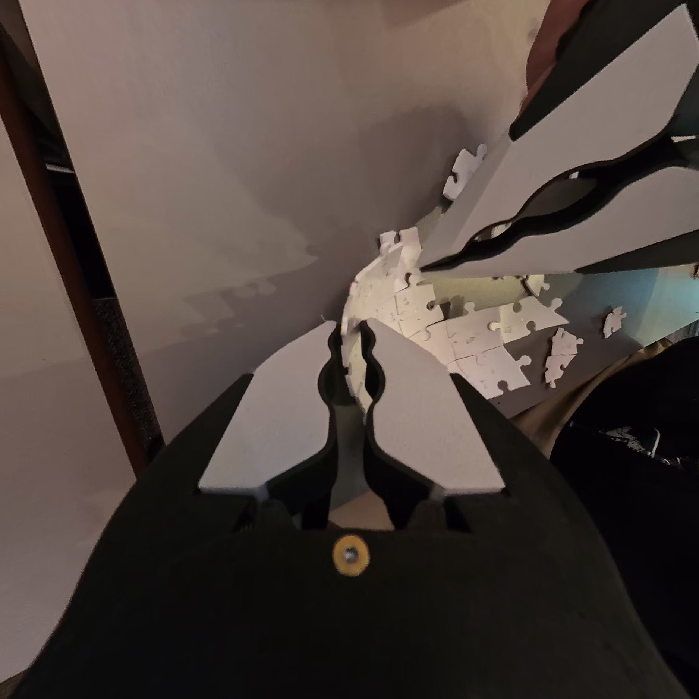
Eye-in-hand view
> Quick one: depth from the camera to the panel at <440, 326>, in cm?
17.5 cm.
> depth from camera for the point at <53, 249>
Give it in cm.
10.4 cm.
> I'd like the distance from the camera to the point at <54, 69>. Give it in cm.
8.6 cm.
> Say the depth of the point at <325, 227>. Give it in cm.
13.5 cm.
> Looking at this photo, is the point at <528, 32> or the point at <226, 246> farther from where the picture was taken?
The point at <528, 32>.
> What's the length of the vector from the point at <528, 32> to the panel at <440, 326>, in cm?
16.9 cm.
